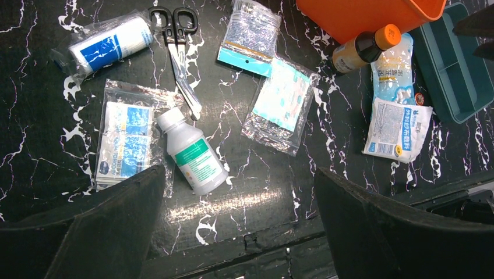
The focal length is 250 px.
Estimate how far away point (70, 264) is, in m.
0.067
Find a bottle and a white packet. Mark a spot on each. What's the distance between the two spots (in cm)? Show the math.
Bottle: at (189, 149), depth ≈ 27.1 cm
White packet: at (398, 128), depth ≈ 40.7 cm
Difference across the image ≈ 31.3 cm
Depth difference = 40.7 - 27.1 = 13.6 cm
Straight-line distance = √(difference across the image² + depth difference²) = √(31.3² + 13.6²) = 34.1 cm
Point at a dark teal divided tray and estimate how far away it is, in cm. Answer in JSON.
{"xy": [458, 83], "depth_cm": 50.3}
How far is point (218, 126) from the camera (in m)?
0.329
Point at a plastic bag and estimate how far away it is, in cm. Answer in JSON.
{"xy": [277, 115], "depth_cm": 35.7}
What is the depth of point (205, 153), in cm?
27.7
